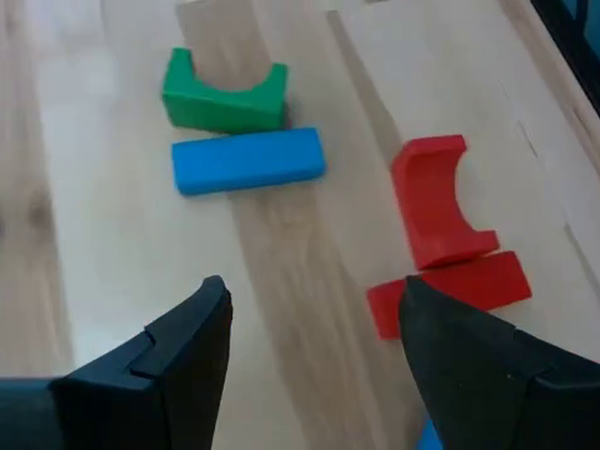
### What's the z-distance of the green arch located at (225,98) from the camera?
19.7 cm

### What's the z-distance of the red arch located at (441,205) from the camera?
21.1 cm

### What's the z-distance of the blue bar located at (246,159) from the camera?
20.4 cm

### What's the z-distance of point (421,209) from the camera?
21.0 cm

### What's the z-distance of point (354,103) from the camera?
24.1 cm

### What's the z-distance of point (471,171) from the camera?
23.6 cm

